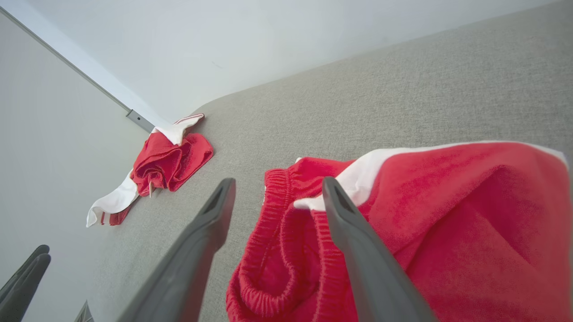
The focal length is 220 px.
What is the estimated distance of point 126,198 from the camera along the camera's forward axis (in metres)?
0.408

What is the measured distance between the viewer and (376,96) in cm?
22.3

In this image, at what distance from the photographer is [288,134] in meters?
0.260

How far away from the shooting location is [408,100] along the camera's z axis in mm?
199

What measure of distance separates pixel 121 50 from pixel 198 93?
0.967ft

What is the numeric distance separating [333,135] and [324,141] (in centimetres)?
1.1

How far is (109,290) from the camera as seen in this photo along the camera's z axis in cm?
32.6

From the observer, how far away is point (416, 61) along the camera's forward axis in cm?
22.9

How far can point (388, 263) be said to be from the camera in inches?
2.55

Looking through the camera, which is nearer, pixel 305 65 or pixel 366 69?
pixel 366 69

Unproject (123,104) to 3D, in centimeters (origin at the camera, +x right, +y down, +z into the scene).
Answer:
(-72.7, -25.0, 96.0)

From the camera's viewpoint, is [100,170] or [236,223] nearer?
[236,223]

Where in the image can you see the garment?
(448, 214)

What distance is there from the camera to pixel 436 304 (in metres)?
0.107

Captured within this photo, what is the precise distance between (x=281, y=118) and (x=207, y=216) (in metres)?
0.224

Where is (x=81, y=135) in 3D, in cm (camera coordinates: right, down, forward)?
(-82.1, -10.0, 84.9)

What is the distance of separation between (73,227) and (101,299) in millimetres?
733

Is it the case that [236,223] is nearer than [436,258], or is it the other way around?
[436,258]
